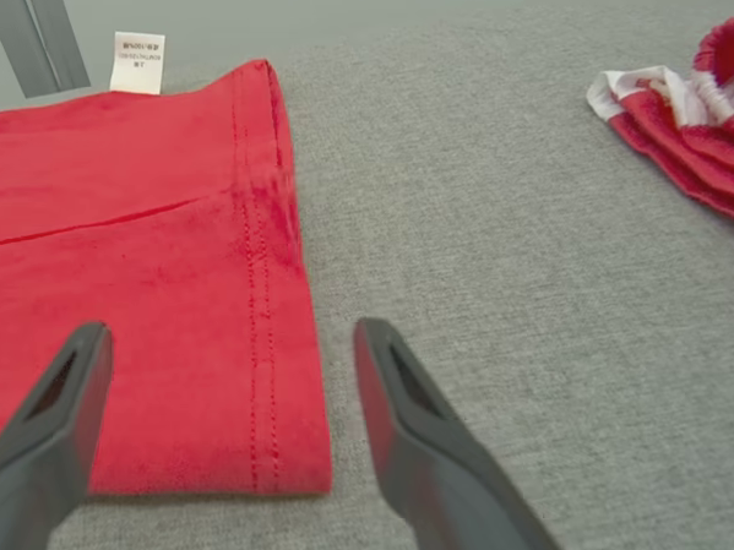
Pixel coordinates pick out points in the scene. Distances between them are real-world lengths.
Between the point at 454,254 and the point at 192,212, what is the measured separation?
0.290 feet

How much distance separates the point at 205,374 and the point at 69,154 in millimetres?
149

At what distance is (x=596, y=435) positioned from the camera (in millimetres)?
163

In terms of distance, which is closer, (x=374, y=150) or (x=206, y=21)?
(x=374, y=150)

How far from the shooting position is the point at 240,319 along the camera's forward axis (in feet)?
0.570

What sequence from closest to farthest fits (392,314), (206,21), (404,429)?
1. (404,429)
2. (392,314)
3. (206,21)

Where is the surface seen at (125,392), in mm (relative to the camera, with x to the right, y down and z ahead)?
(-64, 32, 153)

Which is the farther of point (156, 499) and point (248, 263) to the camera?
point (248, 263)

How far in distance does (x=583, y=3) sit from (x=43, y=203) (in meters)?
0.319

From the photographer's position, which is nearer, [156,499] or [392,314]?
[156,499]

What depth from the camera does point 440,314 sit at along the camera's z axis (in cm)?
18.9

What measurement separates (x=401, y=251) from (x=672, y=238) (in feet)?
0.267

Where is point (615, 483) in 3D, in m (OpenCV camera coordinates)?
(0.055, 0.048, 0.155)

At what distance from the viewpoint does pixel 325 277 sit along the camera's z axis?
19.8 cm

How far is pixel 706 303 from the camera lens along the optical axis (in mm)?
195

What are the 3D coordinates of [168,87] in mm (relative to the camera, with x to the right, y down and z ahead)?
(-104, -101, 311)

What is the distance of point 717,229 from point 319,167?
131 mm

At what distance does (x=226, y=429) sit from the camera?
0.479ft

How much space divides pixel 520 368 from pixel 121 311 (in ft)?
0.377

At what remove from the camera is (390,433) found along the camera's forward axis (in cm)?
8.8

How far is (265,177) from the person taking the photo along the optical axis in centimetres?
22.1

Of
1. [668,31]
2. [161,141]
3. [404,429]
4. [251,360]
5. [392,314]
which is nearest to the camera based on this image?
[404,429]

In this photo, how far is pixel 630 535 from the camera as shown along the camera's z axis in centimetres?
14.7
